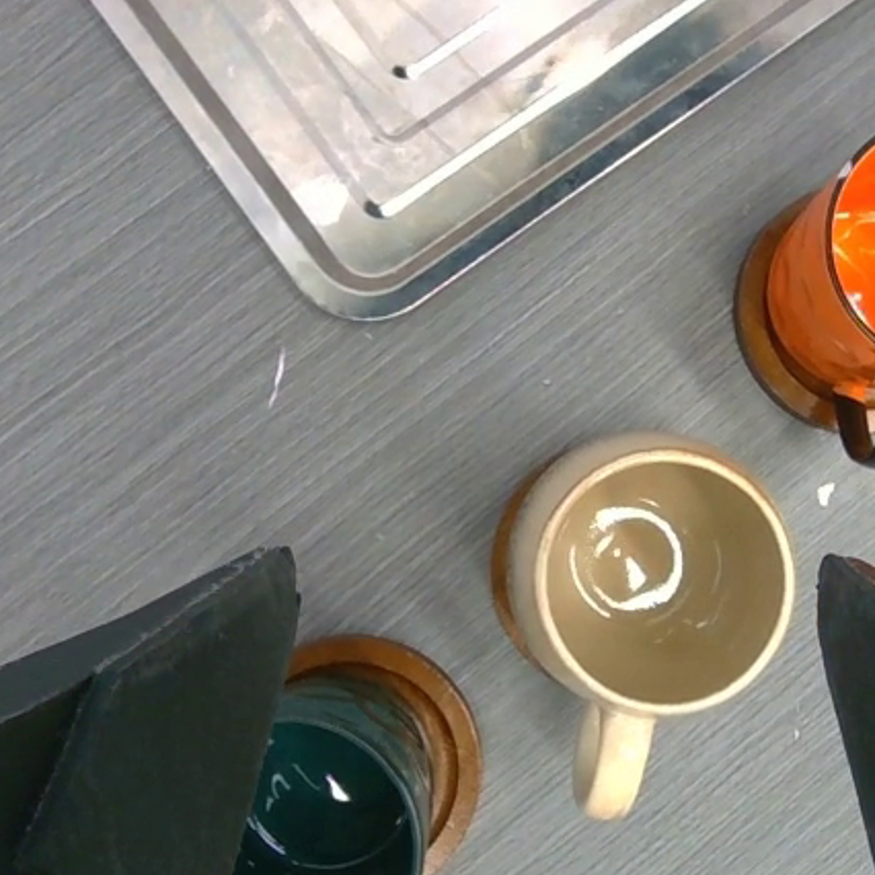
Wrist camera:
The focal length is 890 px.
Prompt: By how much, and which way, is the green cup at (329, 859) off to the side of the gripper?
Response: 9.4 centimetres to the left

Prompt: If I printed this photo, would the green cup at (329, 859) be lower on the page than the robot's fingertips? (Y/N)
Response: Y

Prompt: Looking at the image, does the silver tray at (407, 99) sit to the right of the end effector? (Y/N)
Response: N

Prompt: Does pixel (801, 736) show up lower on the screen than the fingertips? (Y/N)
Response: Y

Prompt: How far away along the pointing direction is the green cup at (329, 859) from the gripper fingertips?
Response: 2.4 centimetres

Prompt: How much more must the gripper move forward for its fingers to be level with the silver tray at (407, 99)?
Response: 28.7 centimetres

